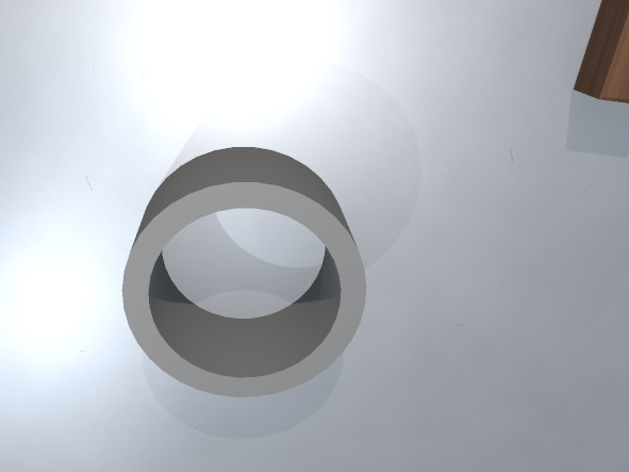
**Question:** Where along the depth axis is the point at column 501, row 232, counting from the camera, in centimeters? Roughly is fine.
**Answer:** Depth: 31 centimeters.

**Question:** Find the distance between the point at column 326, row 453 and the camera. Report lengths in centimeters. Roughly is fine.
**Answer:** It's about 35 centimeters away.

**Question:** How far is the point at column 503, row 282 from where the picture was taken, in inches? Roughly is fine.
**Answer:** Close to 12 inches.

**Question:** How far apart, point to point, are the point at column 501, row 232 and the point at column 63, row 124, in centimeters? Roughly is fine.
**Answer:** The distance is about 20 centimeters.

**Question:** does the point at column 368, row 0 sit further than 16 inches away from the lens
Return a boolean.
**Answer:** false

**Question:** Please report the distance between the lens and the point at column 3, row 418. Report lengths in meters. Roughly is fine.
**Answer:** Roughly 0.32 meters from the viewpoint.

